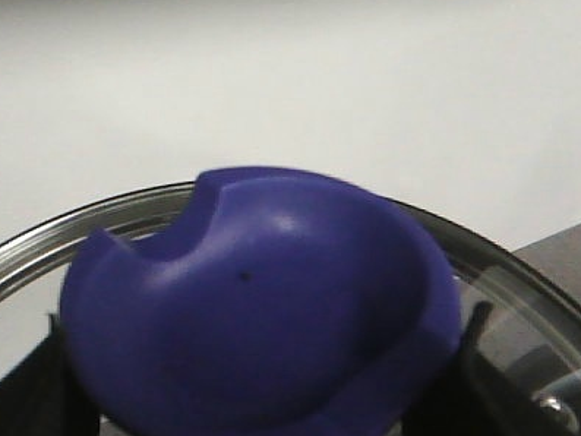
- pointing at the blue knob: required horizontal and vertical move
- Just 1 mm right and 8 mm up.
